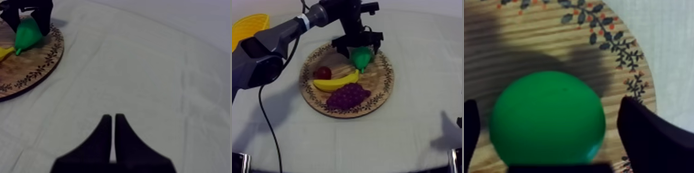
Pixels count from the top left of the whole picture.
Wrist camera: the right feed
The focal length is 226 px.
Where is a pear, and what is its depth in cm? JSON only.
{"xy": [547, 118], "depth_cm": 10.7}
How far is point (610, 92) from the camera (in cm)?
18.2
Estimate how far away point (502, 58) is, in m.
0.154
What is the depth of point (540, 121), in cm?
10.7
